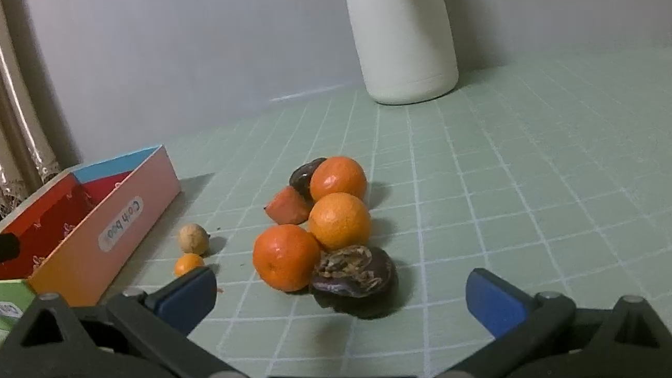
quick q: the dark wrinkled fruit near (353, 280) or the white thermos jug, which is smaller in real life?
The dark wrinkled fruit

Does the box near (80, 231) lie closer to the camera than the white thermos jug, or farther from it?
Closer

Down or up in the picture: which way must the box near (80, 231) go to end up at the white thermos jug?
Up

